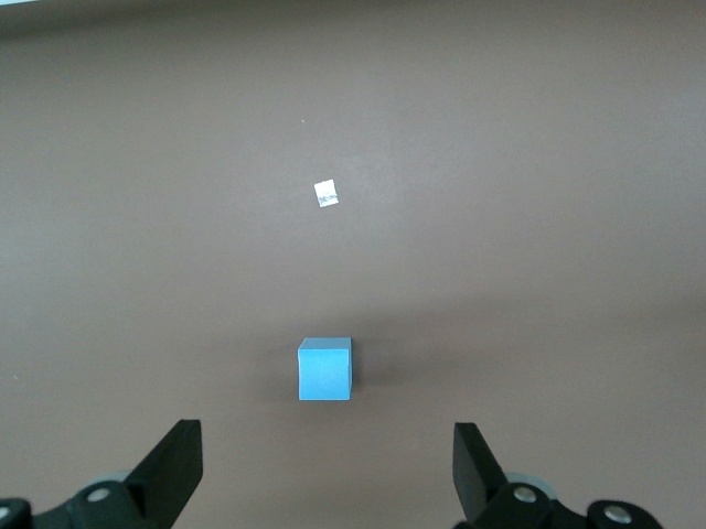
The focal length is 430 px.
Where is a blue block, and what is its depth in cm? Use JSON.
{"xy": [323, 368], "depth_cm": 49.6}
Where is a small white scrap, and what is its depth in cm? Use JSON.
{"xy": [323, 193], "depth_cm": 53.8}
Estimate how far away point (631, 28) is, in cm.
51.6
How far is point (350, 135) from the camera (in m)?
0.532
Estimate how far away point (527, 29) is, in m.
0.518
